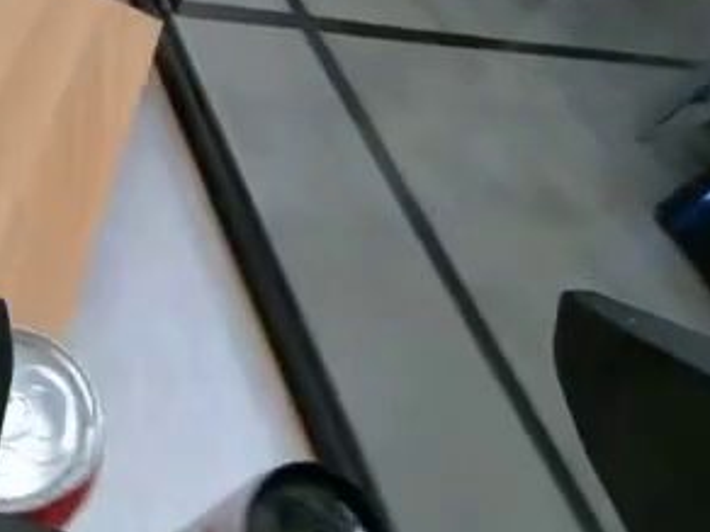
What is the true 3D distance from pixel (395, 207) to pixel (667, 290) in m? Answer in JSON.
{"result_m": 1.03}
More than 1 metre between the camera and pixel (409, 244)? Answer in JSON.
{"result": true}
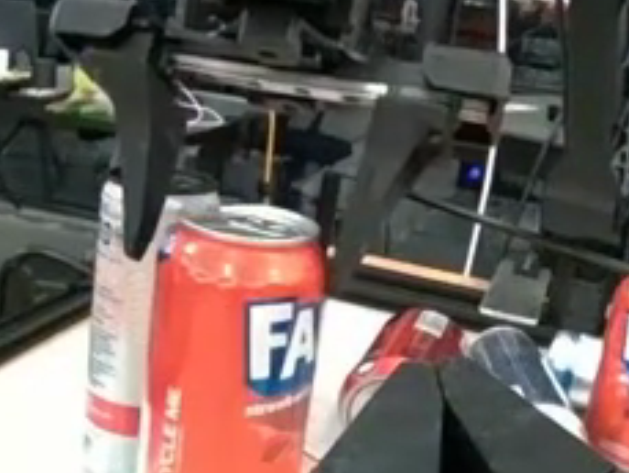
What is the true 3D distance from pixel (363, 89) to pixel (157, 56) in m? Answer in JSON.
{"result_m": 0.08}
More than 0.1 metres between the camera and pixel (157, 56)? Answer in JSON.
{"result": true}
